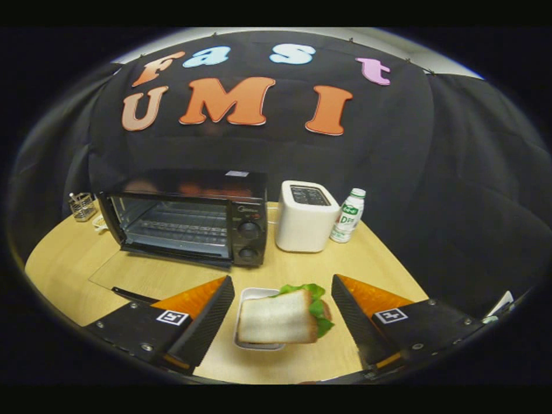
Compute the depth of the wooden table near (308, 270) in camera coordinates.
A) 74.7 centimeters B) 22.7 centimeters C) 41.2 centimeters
C
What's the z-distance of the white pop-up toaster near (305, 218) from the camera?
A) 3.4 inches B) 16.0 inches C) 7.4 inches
B
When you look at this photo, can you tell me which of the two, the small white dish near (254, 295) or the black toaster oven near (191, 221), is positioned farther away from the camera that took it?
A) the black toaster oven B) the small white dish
A
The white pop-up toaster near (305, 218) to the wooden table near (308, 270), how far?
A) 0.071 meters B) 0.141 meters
B
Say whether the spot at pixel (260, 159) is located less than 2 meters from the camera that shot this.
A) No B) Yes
B
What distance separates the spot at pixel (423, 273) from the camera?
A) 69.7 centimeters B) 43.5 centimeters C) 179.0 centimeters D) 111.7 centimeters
A
